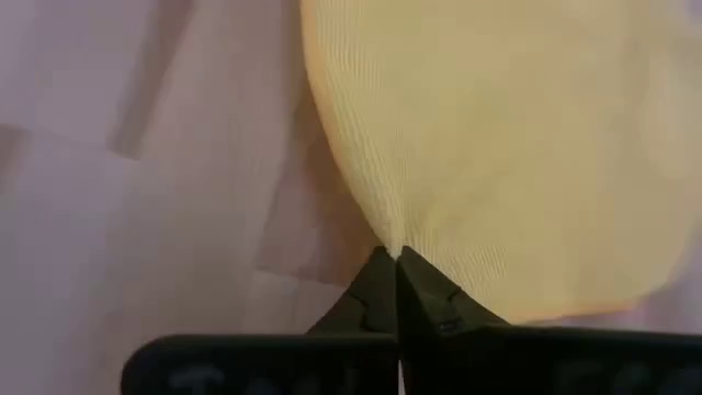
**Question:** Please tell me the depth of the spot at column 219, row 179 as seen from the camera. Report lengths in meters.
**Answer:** 0.119 meters

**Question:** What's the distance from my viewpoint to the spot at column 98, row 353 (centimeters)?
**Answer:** 9.7 centimeters

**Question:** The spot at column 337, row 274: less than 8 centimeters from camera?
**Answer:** no

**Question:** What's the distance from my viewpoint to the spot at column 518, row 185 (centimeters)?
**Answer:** 15.2 centimeters

